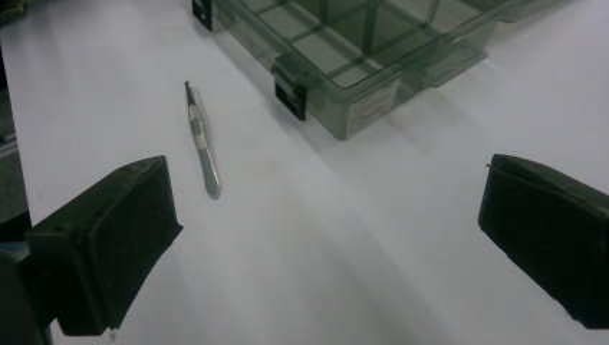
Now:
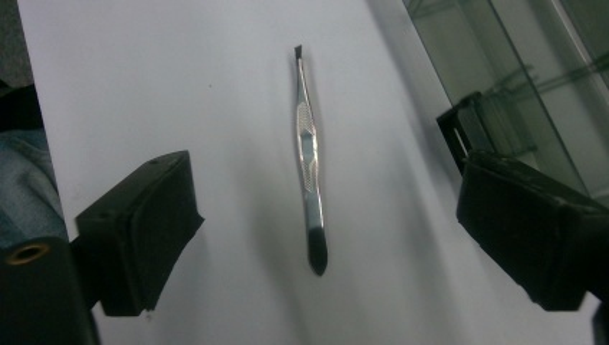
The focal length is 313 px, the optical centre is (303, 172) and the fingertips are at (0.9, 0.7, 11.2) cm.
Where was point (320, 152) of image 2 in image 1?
[207, 127]
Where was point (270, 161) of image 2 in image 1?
[177, 144]
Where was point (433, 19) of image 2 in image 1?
[268, 57]
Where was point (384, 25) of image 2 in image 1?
[241, 66]
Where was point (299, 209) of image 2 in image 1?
[196, 161]
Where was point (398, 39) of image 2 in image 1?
[251, 70]
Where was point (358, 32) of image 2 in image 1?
[225, 70]
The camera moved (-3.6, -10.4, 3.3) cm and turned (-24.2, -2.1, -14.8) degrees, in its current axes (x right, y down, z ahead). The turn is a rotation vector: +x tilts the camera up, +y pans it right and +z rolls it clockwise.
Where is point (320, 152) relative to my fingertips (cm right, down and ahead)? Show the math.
Match in image 1: (207, 127)
Lens distortion: small
Without the rotation = (207, 127) rotated by (24.2, 2.1, 14.8) degrees = (239, -52)
Disparity in y = -52 - 152 = -204 px
Pixels from centre = -52 - 172 = -224 px
Depth = (focal length * move down - pixels from centre * move ahead) / disparity = (313 * (-10.4) - (-224) * 3.3) / (-204) = (-3255.2 - (-739.2)) / (-204) = -2516 / (-204) = 12.3 cm
Right of the camera = (x - centre x) * depth / focal length = (320 - 303) * 12.3 / 313 = 0.7 cm
Down from the camera = (y - centre y) * depth / focal length = (152 - 172) * 12.3 / 313 = -0.8 cm
Offset = (right, down, depth) - fingertips = (0.7, -0.8, 12.3) - (0.9, 0.7, 11.2) = (-0.2, -1.5, 1.1) cm
Between the fingers? no
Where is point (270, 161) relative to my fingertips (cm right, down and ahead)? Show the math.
Match in image 1: (177, 144)
Lens distortion: small
Without the rotation = (177, 144) rotated by (24.2, 2.1, 14.8) degrees = (202, -38)
Disparity in y = -38 - 161 = -199 px
Pixels from centre = -38 - 172 = -210 px
Depth = (focal length * move down - pixels from centre * move ahead) / disparity = (313 * (-10.4) - (-210) * 3.3) / (-199) = (-3255.2 - (-693)) / (-199) = -2562.2 / (-199) = 12.9 cm
Right of the camera = (x - centre x) * depth / focal length = (270 - 303) * 12.9 / 313 = -1.4 cm
Down from the camera = (y - centre y) * depth / focal length = (161 - 172) * 12.9 / 313 = -0.5 cm
Offset = (right, down, depth) - fingertips = (-1.4, -0.5, 12.9) - (0.9, 0.7, 11.2) = (-2.3, -1.2, 1.7) cm
Between the fingers? no
